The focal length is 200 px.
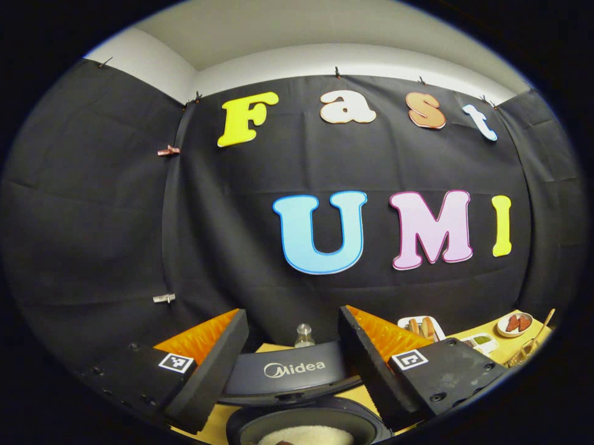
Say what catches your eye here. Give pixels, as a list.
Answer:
- dark inner pot [266, 423]
- raised lid [291, 371]

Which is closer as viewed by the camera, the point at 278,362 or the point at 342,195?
the point at 278,362

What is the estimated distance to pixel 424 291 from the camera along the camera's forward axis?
1.885 ft

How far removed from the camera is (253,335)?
670 mm

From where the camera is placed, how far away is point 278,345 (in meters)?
0.645

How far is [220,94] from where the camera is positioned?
0.820m

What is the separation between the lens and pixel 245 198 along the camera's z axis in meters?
0.740

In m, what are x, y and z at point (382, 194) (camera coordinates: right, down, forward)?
(0.300, -0.112, 0.641)

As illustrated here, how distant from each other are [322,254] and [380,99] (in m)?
0.797

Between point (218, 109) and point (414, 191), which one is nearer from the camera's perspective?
point (414, 191)

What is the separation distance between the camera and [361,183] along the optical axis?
66.0cm

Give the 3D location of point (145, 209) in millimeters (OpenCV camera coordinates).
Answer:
(-607, -62, 624)

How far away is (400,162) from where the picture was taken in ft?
2.066

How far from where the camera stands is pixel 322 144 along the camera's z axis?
0.700 meters

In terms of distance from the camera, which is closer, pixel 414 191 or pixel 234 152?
pixel 414 191

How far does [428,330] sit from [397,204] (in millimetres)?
473

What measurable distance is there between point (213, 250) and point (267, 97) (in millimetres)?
818

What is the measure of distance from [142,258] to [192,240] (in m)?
0.236
